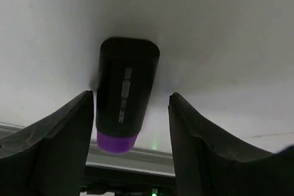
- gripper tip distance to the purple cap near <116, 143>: 1.4 in
